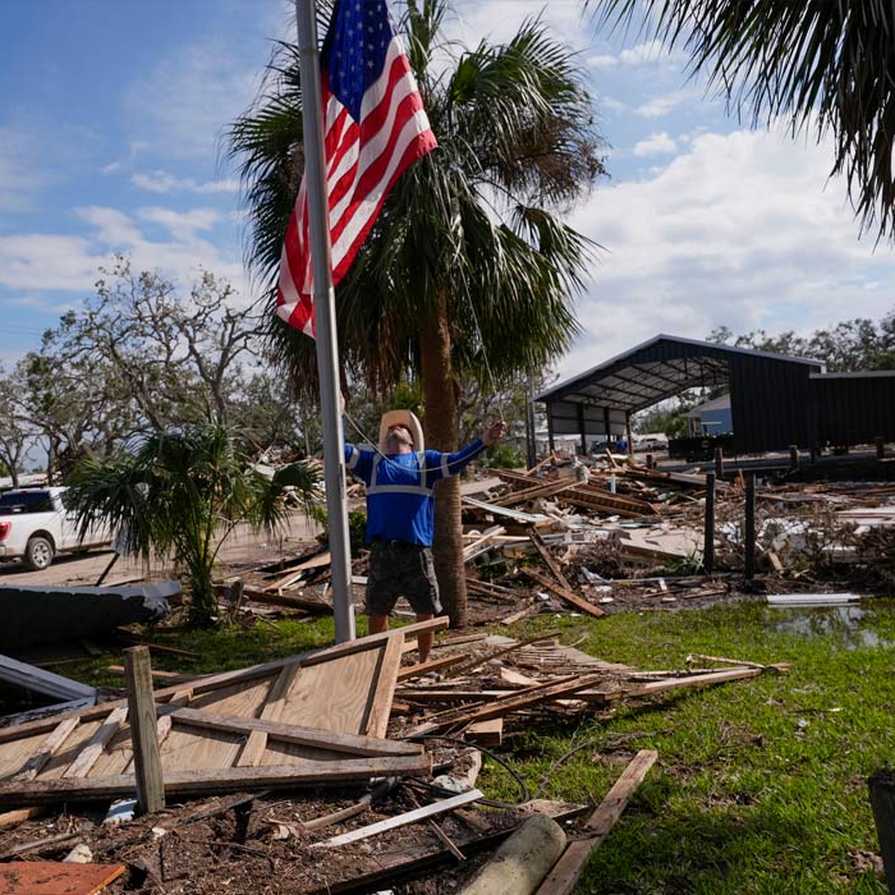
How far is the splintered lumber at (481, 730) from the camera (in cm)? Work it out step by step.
Opposite edges: (463, 733), (504, 733)
Actual size ≈ 24.0 cm
Size in the image = 504 - 463 = 41 px
Focal length ≈ 870 px
Distance = focal length × actual size / size in the image = 870 × 24.0 / 41 = 509.3 cm
